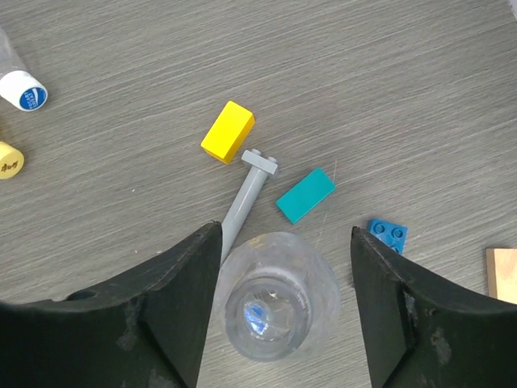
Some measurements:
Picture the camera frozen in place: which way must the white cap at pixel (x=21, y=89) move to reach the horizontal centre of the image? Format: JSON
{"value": "right"}
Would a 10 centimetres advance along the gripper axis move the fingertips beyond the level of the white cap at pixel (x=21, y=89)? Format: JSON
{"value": false}
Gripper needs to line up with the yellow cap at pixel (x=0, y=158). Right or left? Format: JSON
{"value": "left"}
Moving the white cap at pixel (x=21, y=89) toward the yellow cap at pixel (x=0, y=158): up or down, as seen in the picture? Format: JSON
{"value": "down"}
